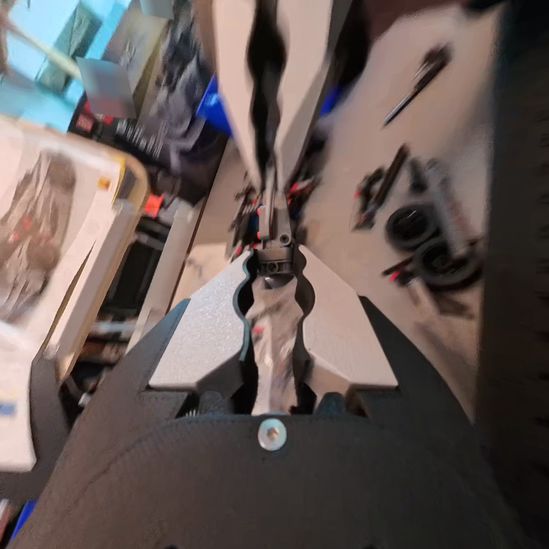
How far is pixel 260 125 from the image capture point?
0.425ft

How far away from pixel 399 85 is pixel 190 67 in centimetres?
47.2

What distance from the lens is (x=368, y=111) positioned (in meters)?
0.299

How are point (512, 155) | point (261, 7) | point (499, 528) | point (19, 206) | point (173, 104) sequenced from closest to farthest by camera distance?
point (499, 528) < point (261, 7) < point (512, 155) < point (19, 206) < point (173, 104)

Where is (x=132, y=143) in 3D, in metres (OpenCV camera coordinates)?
(-0.273, -0.250, 0.442)

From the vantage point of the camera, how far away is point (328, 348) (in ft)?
0.238

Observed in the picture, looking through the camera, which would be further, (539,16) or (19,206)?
(19,206)

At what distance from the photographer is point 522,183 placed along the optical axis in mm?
154

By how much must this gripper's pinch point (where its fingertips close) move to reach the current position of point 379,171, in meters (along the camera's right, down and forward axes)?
(0.112, -0.095, 0.094)

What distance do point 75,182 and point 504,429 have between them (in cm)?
46.6

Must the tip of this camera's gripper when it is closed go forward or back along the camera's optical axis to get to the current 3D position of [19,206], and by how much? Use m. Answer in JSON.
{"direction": "forward", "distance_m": 0.141}

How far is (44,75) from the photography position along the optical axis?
4.797 meters

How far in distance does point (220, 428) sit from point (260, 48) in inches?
6.76

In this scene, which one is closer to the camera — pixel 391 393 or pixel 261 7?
pixel 391 393

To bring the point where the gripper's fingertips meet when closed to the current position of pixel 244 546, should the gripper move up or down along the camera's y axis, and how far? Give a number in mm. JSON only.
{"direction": "down", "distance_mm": 58}

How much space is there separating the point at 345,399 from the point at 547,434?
0.138m

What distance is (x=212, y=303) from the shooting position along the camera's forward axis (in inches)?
3.56

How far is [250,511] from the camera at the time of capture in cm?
4.0

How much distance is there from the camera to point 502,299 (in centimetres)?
14.4

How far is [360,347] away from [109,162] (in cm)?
36.1

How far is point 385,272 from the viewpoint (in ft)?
0.702

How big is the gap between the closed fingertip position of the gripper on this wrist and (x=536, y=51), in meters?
0.251

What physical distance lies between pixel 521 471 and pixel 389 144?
0.286 metres

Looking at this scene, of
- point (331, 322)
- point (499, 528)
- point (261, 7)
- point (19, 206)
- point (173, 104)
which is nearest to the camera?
point (499, 528)

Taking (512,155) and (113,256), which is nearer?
(512,155)

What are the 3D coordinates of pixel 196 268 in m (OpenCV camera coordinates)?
(-0.159, -0.013, 0.468)

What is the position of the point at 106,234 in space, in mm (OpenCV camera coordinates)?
(-209, -50, 287)
